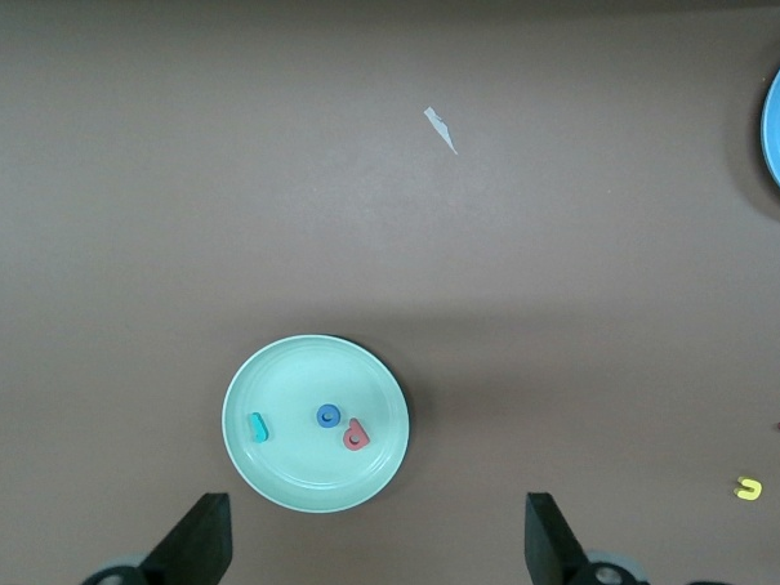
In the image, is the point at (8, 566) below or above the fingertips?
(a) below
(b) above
(a) below
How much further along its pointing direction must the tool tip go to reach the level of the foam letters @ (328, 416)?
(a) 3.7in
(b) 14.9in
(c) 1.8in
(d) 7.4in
(b) 14.9in
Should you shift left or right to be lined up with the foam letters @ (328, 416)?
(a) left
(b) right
(a) left
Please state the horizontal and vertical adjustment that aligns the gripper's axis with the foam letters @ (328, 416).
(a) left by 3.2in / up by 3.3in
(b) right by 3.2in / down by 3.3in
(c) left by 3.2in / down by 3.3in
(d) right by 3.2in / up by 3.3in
(c) left by 3.2in / down by 3.3in
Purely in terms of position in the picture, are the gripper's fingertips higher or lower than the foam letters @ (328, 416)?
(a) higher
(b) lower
(b) lower
